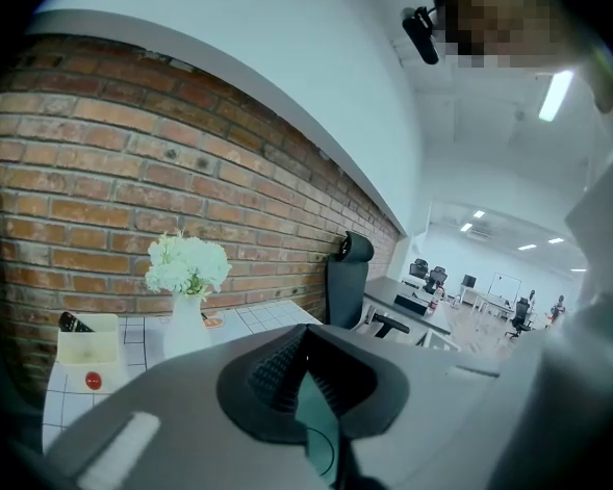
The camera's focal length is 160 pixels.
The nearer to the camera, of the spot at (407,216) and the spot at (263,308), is the spot at (263,308).
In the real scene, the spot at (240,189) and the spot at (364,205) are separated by 884 millimetres, point to point.
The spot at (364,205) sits 1068 millimetres from the camera.
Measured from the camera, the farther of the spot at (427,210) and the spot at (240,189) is the spot at (427,210).
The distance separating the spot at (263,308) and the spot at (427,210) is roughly 2525 millimetres.
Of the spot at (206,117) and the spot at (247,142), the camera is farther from the spot at (247,142).
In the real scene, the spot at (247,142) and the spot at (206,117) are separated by 138 millimetres, point to point.
